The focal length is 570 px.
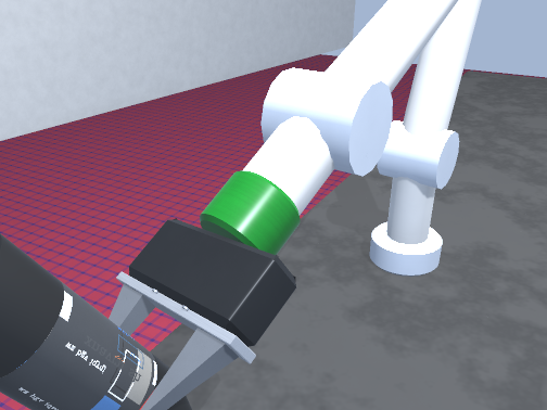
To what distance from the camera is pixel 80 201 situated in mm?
2349

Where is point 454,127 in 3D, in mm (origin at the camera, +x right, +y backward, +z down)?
(357, -1157, -152)

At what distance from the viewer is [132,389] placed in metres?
0.30

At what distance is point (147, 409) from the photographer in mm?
297

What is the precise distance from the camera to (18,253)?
0.26 meters

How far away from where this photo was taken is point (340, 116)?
14.19 inches

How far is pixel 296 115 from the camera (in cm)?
37.7

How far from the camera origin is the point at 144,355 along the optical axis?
0.32m

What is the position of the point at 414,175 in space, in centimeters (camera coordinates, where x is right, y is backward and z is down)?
(14.9, -61.8, -3.1)

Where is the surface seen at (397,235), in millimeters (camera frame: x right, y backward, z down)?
(142, -662, 36)

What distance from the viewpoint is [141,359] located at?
309 mm

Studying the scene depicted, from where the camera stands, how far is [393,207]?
65.6 centimetres
